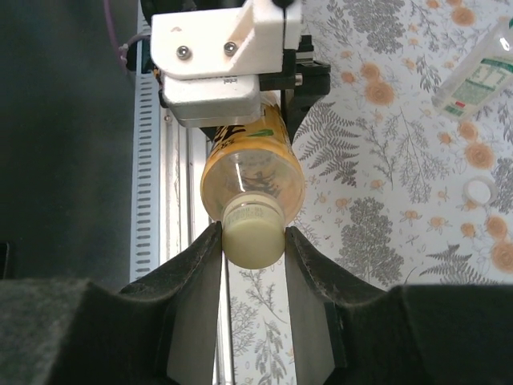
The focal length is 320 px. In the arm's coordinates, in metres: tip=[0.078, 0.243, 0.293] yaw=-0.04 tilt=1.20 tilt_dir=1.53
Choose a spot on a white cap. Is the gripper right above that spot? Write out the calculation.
White cap: pixel (253, 220)
Where the gripper would land: (254, 231)
Error right in the picture ~ 0.000 m
Error up in the picture ~ 0.002 m
Picture right, in the arm's axes = (cos(yaw), sin(yaw)) = (cos(-0.04), sin(-0.04)) = (0.999, -0.040)
Picture up, in the arm's axes = (-sin(yaw), cos(yaw)) = (0.040, 0.999)
Move = error right * picture right + error up * picture up = 0.000 * (0.999, -0.040) + 0.002 * (0.040, 0.999) = (0.000, 0.002) m
Goal = tip + move = (0.078, 0.243) + (0.000, 0.002) = (0.078, 0.245) m
Distance to move = sqrt(0.000**2 + 0.002**2) = 0.002 m
Lined up (within 0.02 m)? 0.002 < 0.02, so yes
